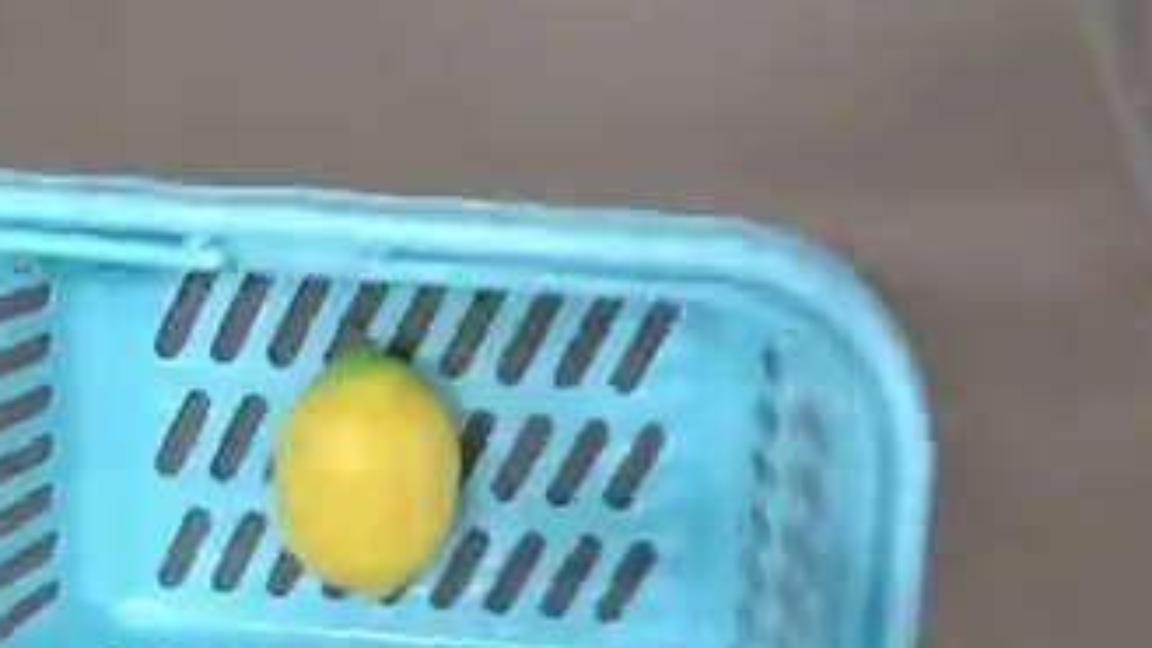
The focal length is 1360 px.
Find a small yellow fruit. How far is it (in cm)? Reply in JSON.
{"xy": [369, 443], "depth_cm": 46.6}
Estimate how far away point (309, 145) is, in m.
0.50
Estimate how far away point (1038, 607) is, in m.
0.53
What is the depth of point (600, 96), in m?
0.49
